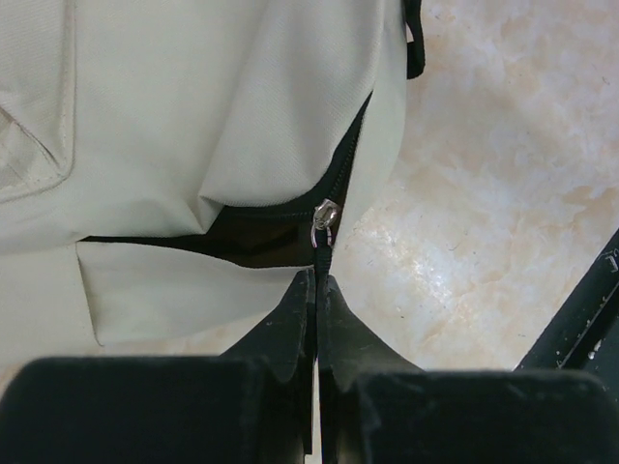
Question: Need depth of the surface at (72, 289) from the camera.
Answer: 7.6 in

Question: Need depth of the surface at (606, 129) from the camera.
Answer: 13.3 in

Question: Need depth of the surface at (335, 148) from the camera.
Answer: 5.7 in

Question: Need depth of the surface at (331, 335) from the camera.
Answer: 3.5 in

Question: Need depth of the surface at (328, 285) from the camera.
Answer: 5.1 in

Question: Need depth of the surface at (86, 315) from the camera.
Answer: 7.8 in

